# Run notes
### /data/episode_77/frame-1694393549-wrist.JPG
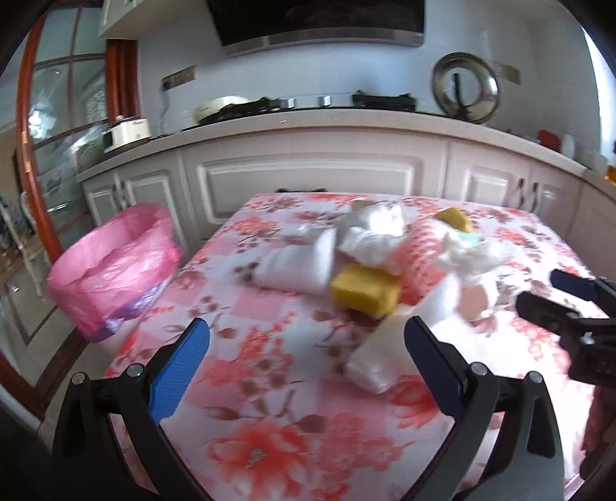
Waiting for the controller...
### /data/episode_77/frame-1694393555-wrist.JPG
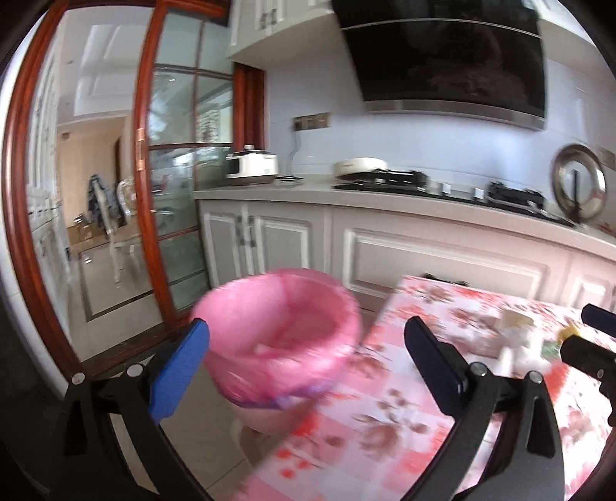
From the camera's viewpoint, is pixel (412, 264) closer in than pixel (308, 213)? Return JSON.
{"estimate": true}
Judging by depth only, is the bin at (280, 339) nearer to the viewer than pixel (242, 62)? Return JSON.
{"estimate": true}
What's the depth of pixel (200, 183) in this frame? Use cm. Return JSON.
{"estimate_cm": 129.1}
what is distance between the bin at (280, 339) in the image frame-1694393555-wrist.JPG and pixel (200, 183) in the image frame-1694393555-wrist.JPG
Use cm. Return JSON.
{"estimate_cm": 117.5}
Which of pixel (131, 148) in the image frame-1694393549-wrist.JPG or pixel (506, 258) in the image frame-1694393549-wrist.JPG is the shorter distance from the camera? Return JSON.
{"estimate": "pixel (506, 258) in the image frame-1694393549-wrist.JPG"}
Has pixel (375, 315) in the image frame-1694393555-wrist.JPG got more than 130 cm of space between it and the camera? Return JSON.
{"estimate": false}
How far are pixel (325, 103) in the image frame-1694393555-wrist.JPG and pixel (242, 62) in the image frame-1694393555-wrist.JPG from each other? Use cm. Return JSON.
{"estimate_cm": 62.4}
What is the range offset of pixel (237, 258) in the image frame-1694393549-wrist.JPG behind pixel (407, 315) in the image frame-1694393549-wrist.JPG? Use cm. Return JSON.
{"estimate_cm": 14.5}
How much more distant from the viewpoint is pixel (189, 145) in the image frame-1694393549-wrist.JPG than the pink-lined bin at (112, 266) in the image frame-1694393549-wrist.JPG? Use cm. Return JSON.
{"estimate_cm": 36.4}
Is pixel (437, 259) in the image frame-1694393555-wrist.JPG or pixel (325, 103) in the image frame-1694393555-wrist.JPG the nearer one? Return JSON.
{"estimate": "pixel (437, 259) in the image frame-1694393555-wrist.JPG"}
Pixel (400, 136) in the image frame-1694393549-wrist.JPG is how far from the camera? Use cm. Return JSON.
{"estimate_cm": 47.3}
